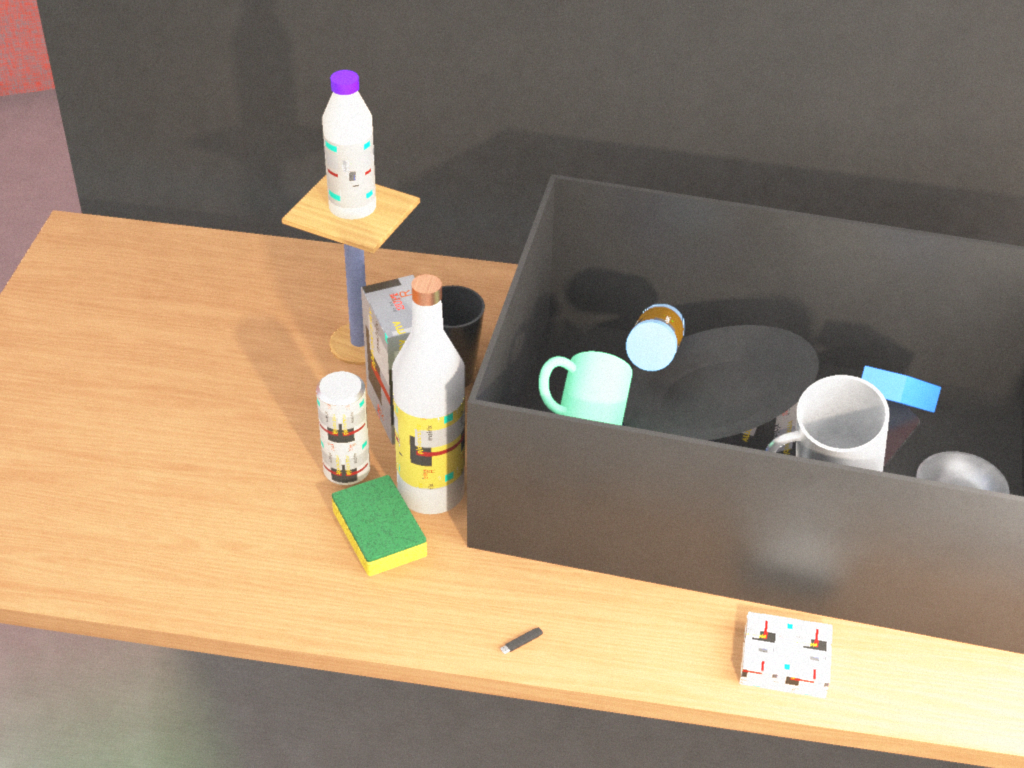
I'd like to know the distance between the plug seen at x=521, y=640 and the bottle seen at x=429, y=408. 0.26 meters
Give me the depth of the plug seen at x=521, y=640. 1.58 meters
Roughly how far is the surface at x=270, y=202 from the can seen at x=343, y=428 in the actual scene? 0.60 meters
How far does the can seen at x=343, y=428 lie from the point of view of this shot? 1.68 meters
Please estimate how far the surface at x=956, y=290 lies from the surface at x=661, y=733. 1.03 meters
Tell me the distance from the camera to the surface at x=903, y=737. 1.51 meters
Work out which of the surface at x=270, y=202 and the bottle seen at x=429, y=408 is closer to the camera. The bottle seen at x=429, y=408
